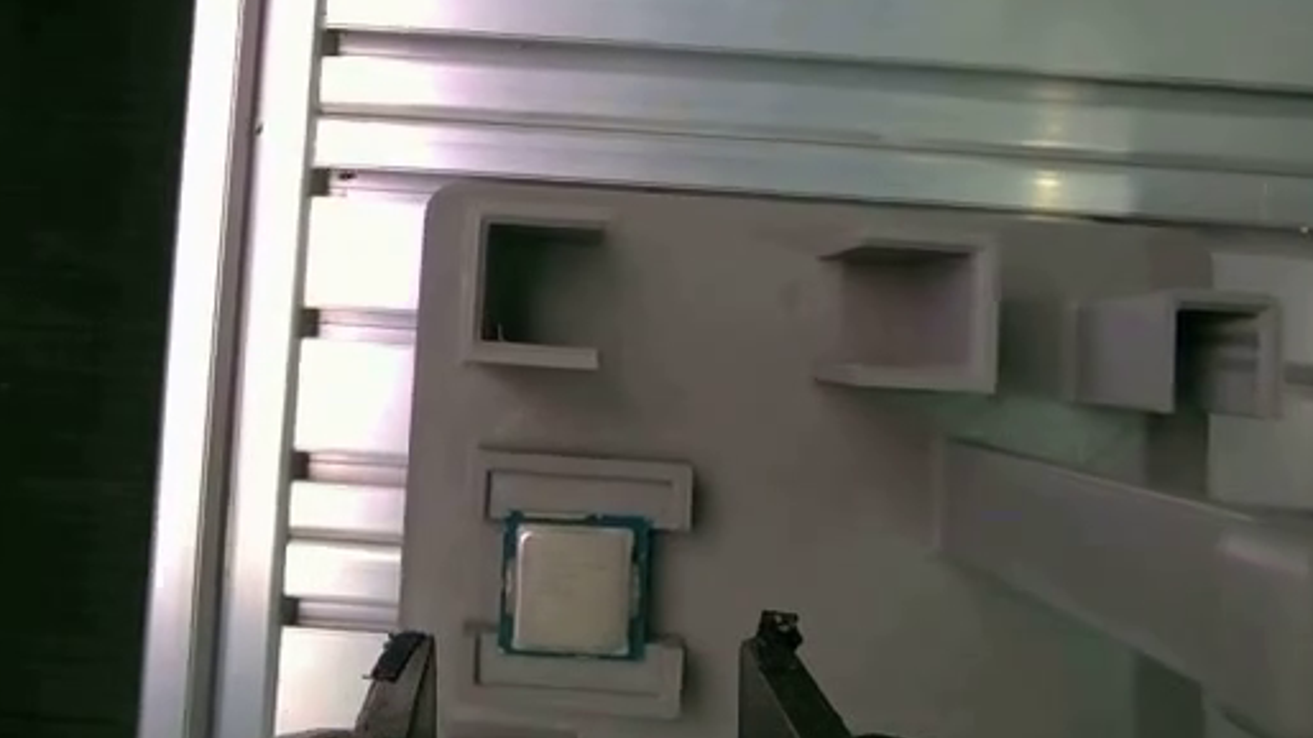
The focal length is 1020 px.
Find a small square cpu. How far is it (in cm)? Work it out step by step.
Position in the image: (573, 568)
Opposite edges: (500, 583), (646, 588)
Apparent span = √((646 - 500)² + (588 - 583)²) = 146 px
Real span ≈ 3.8 cm
Distance from the camera = focal length · real span / apparent span = 1020 · 3.8 / 146 = 26.5 cm
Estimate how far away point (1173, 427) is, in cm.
27.6
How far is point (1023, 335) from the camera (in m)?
0.277
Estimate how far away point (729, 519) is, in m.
0.274
